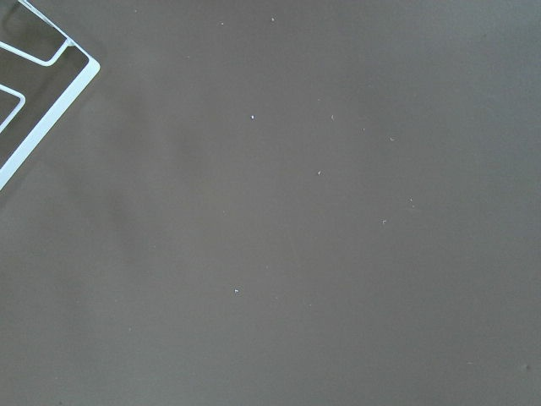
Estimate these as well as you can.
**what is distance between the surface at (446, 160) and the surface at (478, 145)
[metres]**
The vector from the surface at (446, 160) to the surface at (478, 145) has a length of 0.026 m.

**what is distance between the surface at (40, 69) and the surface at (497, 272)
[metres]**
The vector from the surface at (40, 69) to the surface at (497, 272) has a length of 0.385 m.

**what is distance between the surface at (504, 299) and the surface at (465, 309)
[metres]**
The vector from the surface at (504, 299) to the surface at (465, 309) has a length of 0.029 m.

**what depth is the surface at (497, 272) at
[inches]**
The camera sees the surface at (497, 272) at a depth of 11.2 in.

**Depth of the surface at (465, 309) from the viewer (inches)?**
The distance between the lens and the surface at (465, 309) is 11.3 in.

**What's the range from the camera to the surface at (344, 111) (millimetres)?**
In camera coordinates, the surface at (344, 111) has a depth of 297 mm.

